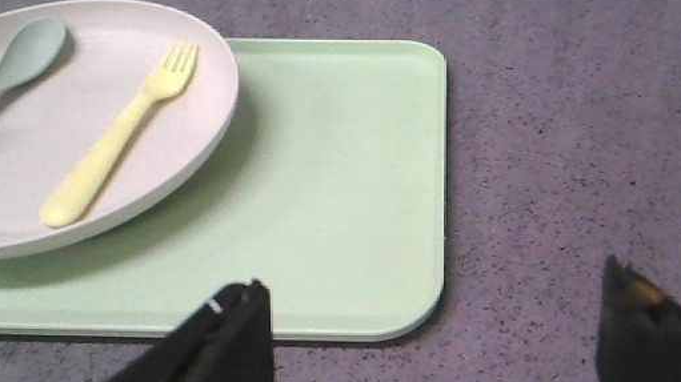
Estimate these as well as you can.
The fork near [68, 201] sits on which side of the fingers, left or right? Left.
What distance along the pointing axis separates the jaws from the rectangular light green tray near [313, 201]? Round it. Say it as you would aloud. Ten inches.
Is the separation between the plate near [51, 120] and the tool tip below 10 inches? No.
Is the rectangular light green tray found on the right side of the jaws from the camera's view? No.
